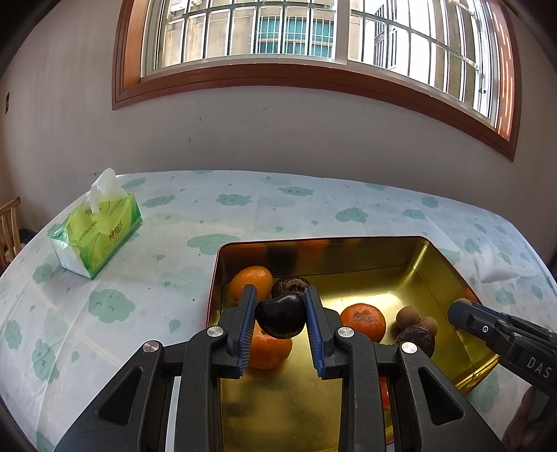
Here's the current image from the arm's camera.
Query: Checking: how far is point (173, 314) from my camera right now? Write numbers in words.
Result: seven inches
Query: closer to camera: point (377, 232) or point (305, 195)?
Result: point (377, 232)
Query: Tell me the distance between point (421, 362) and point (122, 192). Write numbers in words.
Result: fourteen inches
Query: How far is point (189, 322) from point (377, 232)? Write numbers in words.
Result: eleven inches
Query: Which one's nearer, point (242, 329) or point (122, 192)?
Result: point (242, 329)
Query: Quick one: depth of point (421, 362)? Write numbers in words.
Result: two inches
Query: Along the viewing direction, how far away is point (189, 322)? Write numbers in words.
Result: seven inches
